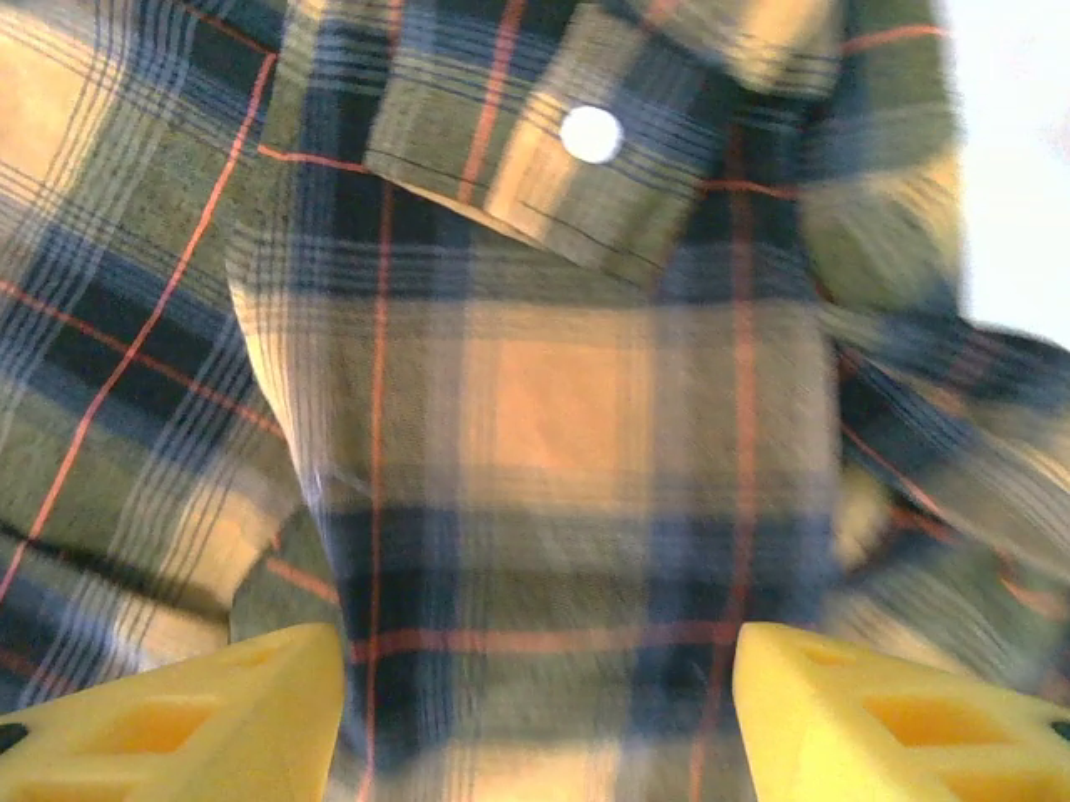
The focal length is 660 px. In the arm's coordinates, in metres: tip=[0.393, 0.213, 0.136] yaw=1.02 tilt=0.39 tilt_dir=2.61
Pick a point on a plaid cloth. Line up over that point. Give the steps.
Plaid cloth: pixel (361, 360)
Going straight down, the gripper lands at: (539, 517)
Offset right in the image ~ -0.049 m
Offset up in the image ~ 0.043 m
Image right, in the arm's axes = (cos(yaw), sin(yaw)) = (cos(1.02), sin(1.02)) = (0.523, 0.852)
Image up, in the arm's axes = (-sin(yaw), cos(yaw)) = (-0.852, 0.523)
Move = offset right * image right + offset up * image up = -0.049 * (0.523, 0.852) + 0.043 * (-0.852, 0.523) = (-0.062, -0.019) m
New position = tip + move = (0.393, 0.213) + (-0.062, -0.019) = (0.331, 0.194) m
Length of the move = sqrt((-0.062)**2 + (-0.019)**2) = 0.065 m
Lined up before moving (within 0.02 m)? 0.065 >= 0.02, so no
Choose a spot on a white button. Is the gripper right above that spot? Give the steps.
White button: pixel (592, 134)
Going straight down, the gripper lands at: (539, 517)
Offset right in the image ~ 0.014 m
Offset up in the image ~ 0.098 m
Image right, in the arm's axes = (cos(yaw), sin(yaw)) = (cos(1.02), sin(1.02)) = (0.523, 0.852)
Image up, in the arm's axes = (-sin(yaw), cos(yaw)) = (-0.852, 0.523)
Move = offset right * image right + offset up * image up = 0.014 * (0.523, 0.852) + 0.098 * (-0.852, 0.523) = (-0.076, 0.063) m
New position = tip + move = (0.393, 0.213) + (-0.076, 0.063) = (0.317, 0.276) m
Length of the move = sqrt((-0.076)**2 + 0.063**2) = 0.099 m
Lined up (within 0.02 m)? 0.099 >= 0.02, so no
